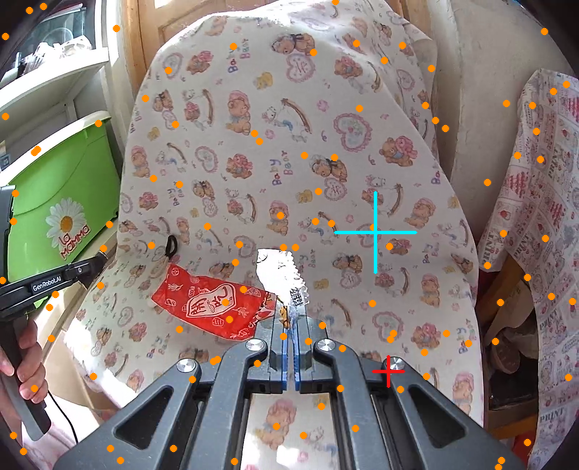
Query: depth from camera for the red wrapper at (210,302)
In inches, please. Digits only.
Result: 7.6
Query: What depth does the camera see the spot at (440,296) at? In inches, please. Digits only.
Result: 8.2
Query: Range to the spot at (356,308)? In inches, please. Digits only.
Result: 8.7
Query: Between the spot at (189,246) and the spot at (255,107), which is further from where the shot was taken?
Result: spot at (189,246)
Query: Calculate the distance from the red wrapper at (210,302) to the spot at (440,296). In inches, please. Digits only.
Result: 9.7
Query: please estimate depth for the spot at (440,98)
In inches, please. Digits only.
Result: 10.5
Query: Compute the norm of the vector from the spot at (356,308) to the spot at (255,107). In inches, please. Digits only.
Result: 9.0
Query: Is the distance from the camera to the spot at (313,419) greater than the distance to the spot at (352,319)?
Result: no
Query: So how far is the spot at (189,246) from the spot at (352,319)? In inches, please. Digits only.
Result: 10.5
